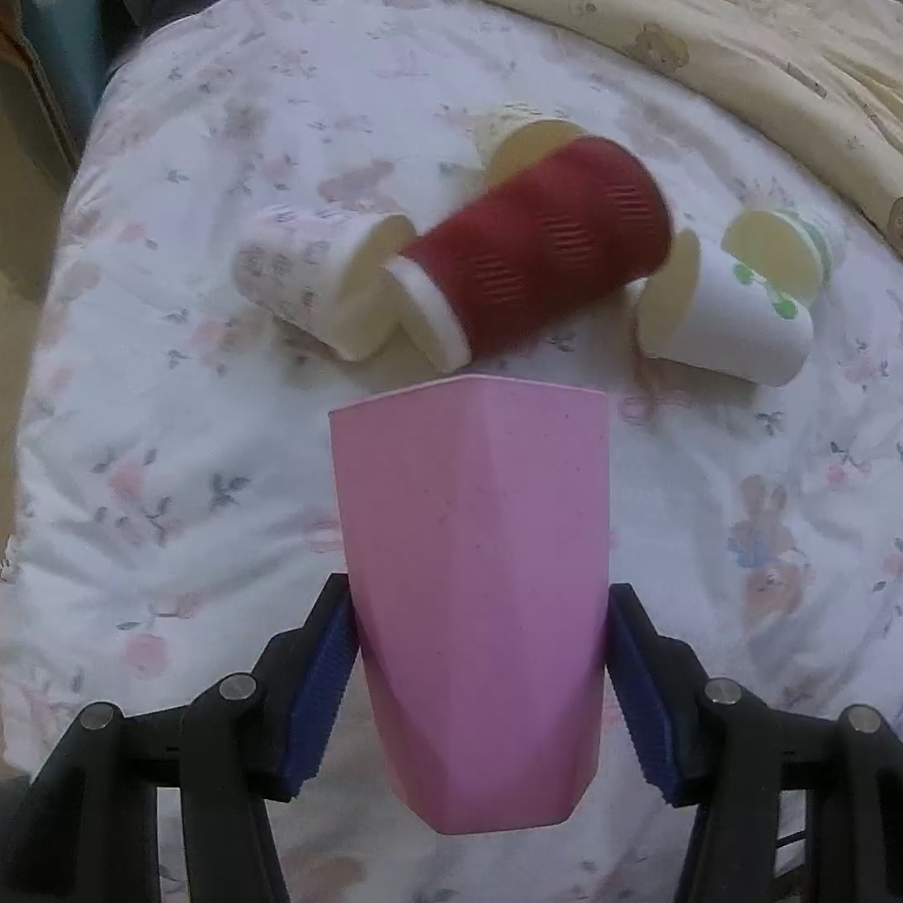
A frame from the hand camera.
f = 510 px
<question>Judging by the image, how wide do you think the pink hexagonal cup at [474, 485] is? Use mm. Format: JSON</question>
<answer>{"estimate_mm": 52}</answer>
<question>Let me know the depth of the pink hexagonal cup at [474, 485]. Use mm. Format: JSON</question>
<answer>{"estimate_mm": 88}</answer>
